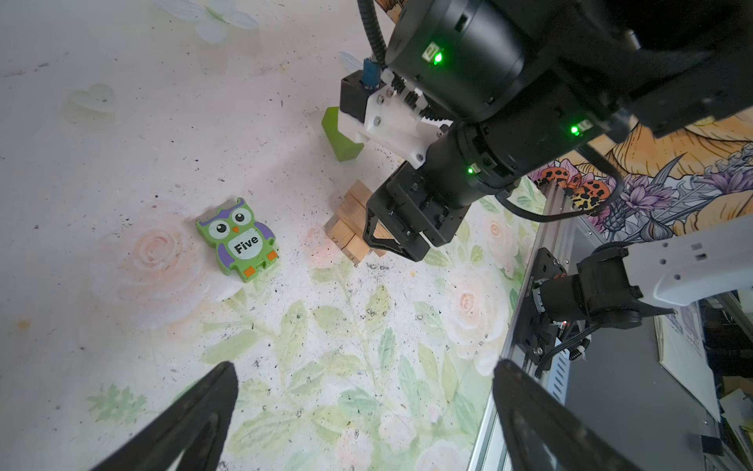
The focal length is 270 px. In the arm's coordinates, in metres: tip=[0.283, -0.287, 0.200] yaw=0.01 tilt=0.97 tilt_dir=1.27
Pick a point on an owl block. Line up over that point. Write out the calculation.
Owl block: at (241, 239)
Going straight down, the gripper lands at: (282, 368)
Offset right in the image: about -0.055 m
Offset up in the image: about 0.106 m
Image right, in the arm's axes = (cos(yaw), sin(yaw)) = (cos(0.01), sin(0.01)) = (1.000, 0.010)
Image up, in the arm's axes = (-sin(yaw), cos(yaw)) = (-0.010, 1.000)
Move = offset right * image right + offset up * image up = -0.055 * (1.000, 0.010) + 0.106 * (-0.010, 1.000) = (-0.056, 0.105) m
Target = tip + move = (0.283, -0.287) + (-0.056, 0.105) = (0.227, -0.182) m
Distance to move = sqrt((-0.056)^2 + 0.105^2) = 0.119 m
Already lined up (within 0.02 m)? 0.119 >= 0.02, so no
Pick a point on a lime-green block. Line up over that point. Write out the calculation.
Lime-green block: at (346, 149)
Going straight down, the gripper lands at: (282, 368)
Offset right in the image: about 0.046 m
Offset up in the image: about 0.239 m
Image right, in the arm's axes = (cos(yaw), sin(yaw)) = (cos(0.01), sin(0.01)) = (1.000, 0.010)
Image up, in the arm's axes = (-sin(yaw), cos(yaw)) = (-0.010, 1.000)
Move = offset right * image right + offset up * image up = 0.046 * (1.000, 0.010) + 0.239 * (-0.010, 1.000) = (0.044, 0.239) m
Target = tip + move = (0.283, -0.287) + (0.044, 0.239) = (0.327, -0.048) m
Distance to move = sqrt(0.044^2 + 0.239^2) = 0.243 m
Already lined up (within 0.02 m)? 0.243 >= 0.02, so no
